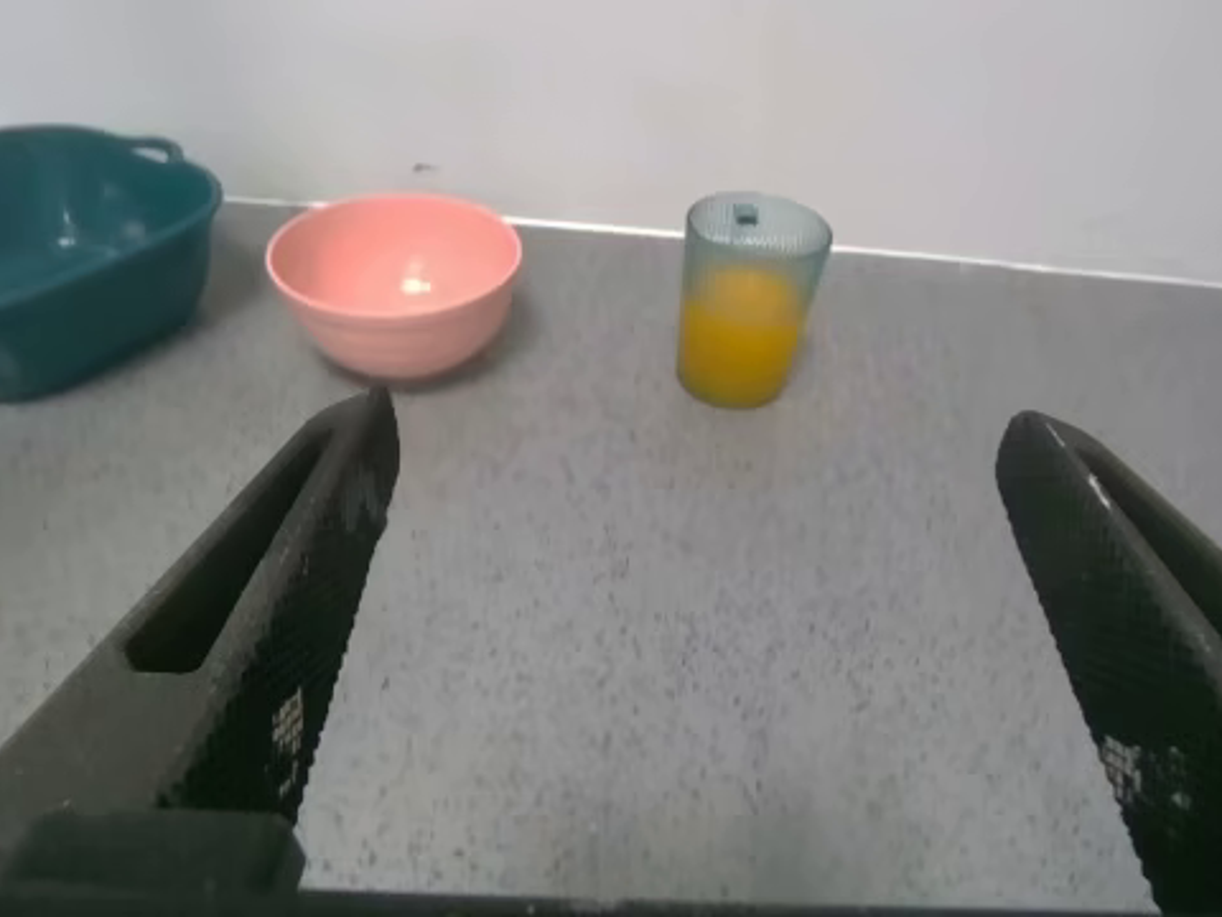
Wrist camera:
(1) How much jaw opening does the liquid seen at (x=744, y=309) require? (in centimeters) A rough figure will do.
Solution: 7 cm
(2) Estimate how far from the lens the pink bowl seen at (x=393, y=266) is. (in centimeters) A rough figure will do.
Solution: 56 cm
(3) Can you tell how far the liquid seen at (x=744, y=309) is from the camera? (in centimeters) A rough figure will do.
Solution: 47 cm
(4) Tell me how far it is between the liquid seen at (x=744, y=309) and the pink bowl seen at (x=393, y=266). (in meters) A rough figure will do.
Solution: 0.25 m
